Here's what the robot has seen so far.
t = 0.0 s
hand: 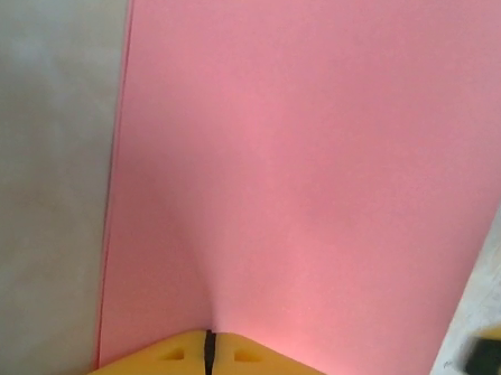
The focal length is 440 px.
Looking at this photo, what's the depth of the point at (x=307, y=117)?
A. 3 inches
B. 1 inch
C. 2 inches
A

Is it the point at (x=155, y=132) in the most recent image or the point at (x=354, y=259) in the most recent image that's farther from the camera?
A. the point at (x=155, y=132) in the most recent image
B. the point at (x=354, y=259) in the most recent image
B

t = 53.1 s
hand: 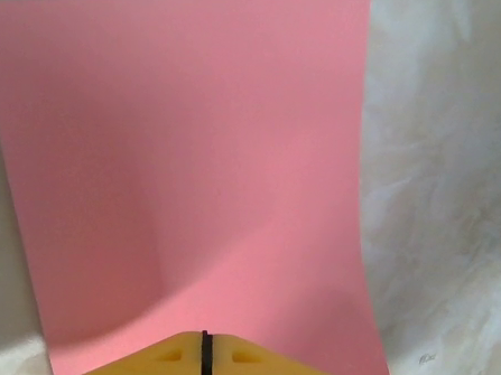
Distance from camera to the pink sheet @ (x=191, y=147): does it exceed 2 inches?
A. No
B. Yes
B

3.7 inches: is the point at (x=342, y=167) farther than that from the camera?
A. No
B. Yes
B

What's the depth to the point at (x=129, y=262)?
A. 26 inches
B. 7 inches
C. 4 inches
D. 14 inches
C

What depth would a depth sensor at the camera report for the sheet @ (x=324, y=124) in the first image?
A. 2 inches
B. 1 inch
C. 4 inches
C

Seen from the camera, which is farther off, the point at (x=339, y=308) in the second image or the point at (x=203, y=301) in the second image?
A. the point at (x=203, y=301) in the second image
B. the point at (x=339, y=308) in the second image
B

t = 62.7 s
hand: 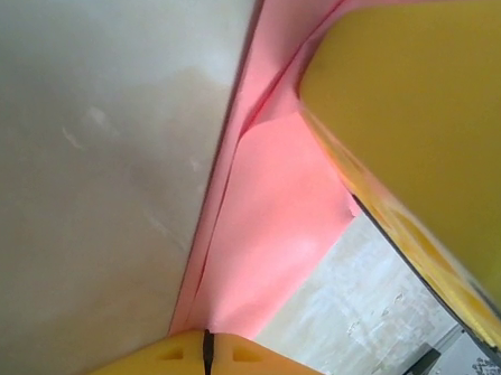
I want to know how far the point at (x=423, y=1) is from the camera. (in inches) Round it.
4 inches

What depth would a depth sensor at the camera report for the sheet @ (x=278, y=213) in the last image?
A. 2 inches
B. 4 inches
B

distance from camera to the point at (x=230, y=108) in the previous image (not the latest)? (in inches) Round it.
4 inches

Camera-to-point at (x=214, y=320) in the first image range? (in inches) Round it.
4 inches

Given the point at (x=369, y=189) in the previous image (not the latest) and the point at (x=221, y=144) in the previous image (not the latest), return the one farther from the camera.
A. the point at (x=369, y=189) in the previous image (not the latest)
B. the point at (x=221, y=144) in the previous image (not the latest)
A

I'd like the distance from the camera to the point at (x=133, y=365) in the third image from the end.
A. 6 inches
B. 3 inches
B

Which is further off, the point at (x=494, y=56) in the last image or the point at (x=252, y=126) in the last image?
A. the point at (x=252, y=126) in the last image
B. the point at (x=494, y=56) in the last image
A

